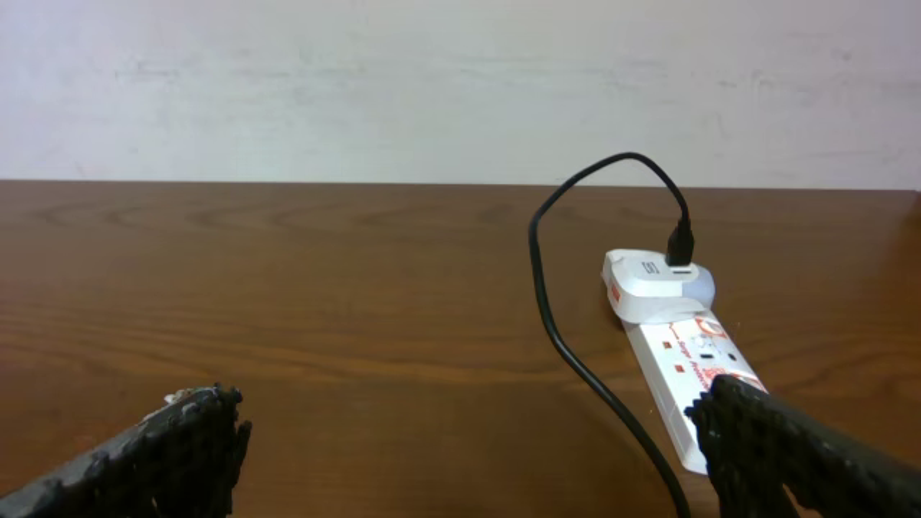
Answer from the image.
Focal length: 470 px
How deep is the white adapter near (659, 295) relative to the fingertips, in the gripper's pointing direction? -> 22 cm.
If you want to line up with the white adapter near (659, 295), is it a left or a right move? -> Right.
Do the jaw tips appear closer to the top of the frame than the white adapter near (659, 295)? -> No.
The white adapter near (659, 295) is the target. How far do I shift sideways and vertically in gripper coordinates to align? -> Right by 14 cm, down by 9 cm.
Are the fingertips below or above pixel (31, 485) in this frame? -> Above.
